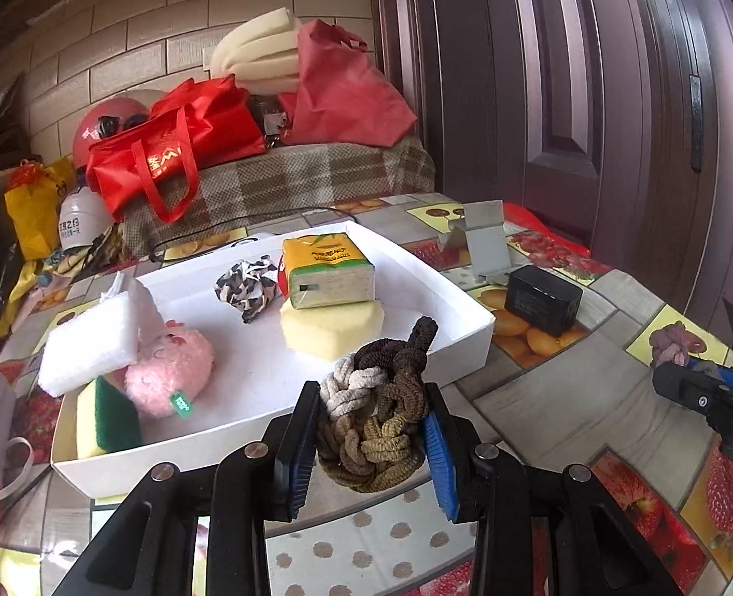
How far apart, point to point, are the spot at pixel (352, 362) and the spot at pixel (119, 313)?
1) 97 mm
2) 161 mm
2
Please give distance of the spot at pixel (170, 101) from the spot at pixel (157, 365).
1) 651 mm
2) 428 mm
3) 990 mm
4) 1505 mm
1
Can you tell me whether the spot at pixel (157, 365) or the spot at pixel (352, 362) is closer to the camera?
1) the spot at pixel (352, 362)
2) the spot at pixel (157, 365)
1
is the spot at pixel (170, 101) behind the spot at pixel (165, 352) depth-wise
1) Yes
2) No
1
Quick one: depth of the spot at pixel (475, 305)?
1) 66 mm
2) 207 mm
3) 97 mm
4) 142 mm
2
